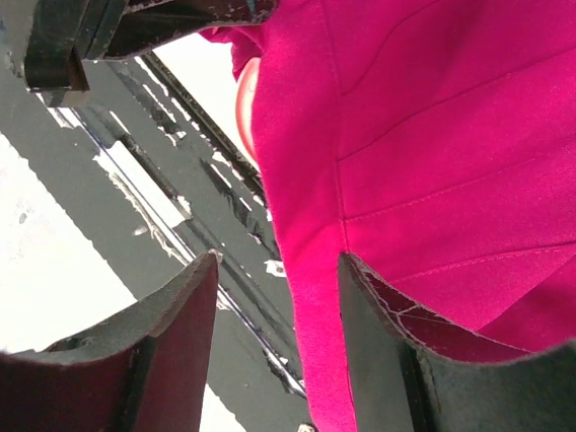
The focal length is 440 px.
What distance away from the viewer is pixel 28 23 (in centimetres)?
9.6

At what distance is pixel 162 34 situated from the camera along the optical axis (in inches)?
5.85

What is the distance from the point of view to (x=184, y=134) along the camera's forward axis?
0.914 ft

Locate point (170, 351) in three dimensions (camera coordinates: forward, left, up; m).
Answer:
(0.086, 0.023, -0.027)

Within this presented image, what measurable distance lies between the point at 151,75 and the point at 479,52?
0.633ft

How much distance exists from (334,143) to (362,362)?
12.9cm

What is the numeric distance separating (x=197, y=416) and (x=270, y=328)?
16.6cm

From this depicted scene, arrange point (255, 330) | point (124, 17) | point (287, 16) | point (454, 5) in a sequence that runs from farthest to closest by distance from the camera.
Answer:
1. point (255, 330)
2. point (454, 5)
3. point (287, 16)
4. point (124, 17)

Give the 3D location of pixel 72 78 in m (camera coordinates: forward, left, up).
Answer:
(0.115, 0.057, 0.037)

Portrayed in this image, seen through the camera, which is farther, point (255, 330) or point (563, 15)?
point (255, 330)

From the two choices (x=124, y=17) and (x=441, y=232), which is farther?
(x=441, y=232)

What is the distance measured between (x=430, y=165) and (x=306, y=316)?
10.3 centimetres

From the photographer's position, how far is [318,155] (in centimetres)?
21.2

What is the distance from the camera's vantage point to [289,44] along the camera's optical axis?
180 millimetres

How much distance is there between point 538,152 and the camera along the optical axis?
0.202m

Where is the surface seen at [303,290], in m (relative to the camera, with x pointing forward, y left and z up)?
(0.240, -0.008, -0.041)

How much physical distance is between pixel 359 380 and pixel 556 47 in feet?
0.580

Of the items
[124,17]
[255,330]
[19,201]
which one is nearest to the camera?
[124,17]

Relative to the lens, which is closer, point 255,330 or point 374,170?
point 374,170

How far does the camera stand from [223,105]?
27.0 cm

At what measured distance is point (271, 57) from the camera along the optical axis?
0.597ft

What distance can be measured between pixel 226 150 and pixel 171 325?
19.8cm

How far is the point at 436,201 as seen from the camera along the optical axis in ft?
0.701
